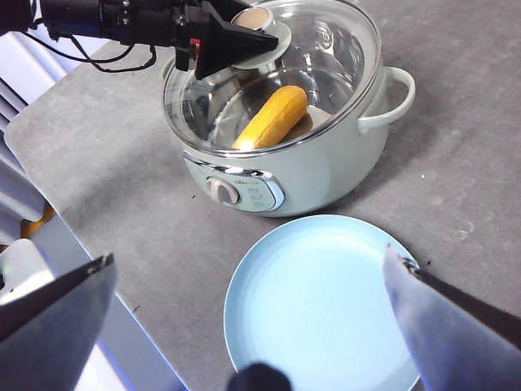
1. If the photo is trimmed a little at a time from the bottom, which of the lid near (333, 54) or the steamer near (316, 168) gets cut off first? Return JSON.
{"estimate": "the steamer"}
2. If y increases upward from the bottom of the image, is the y of the steamer near (316, 168) minus the y of the lid near (333, 54) negative or positive? Return JSON.
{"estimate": "negative"}
